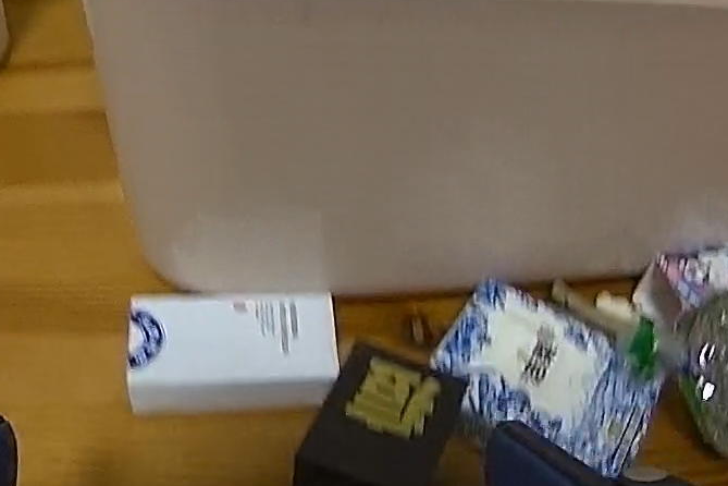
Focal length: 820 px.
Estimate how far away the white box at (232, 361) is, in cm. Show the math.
True size ≈ 3.4 cm
Edge pixels: (231, 296), (233, 410)
Apparent size = √((233 − 231)² + (410 − 296)²) = 114 px
Distance = focal length × true size ÷ apparent size = 820 × 3.4 ÷ 114 = 24.5 cm
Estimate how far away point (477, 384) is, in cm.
20.9
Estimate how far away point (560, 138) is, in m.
0.200
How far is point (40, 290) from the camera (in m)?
0.262
